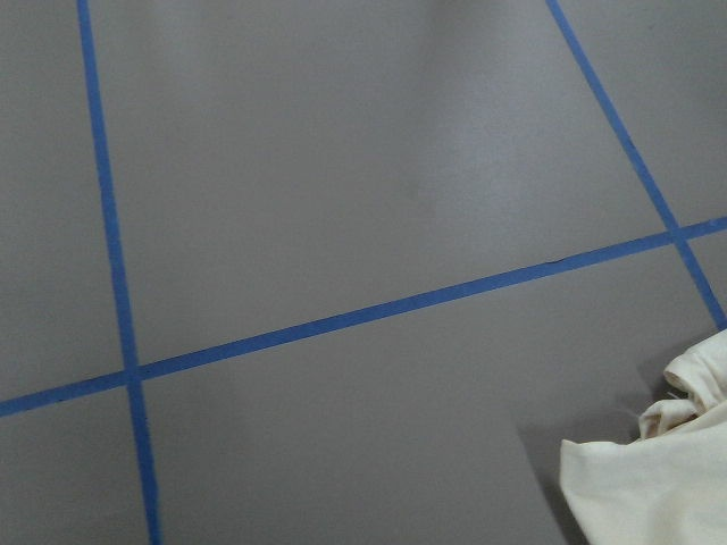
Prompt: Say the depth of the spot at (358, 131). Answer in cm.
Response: The camera is 42.1 cm from the spot at (358, 131).

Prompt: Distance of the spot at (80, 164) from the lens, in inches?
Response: The spot at (80, 164) sits about 16.1 in away.

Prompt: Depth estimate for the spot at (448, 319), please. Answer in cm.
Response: The camera is 37.0 cm from the spot at (448, 319).

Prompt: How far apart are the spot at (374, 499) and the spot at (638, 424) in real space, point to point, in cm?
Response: Roughly 18.0 cm in a straight line.

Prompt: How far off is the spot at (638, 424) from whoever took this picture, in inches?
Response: Its depth is about 13.7 in.

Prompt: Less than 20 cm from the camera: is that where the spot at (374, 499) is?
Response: no

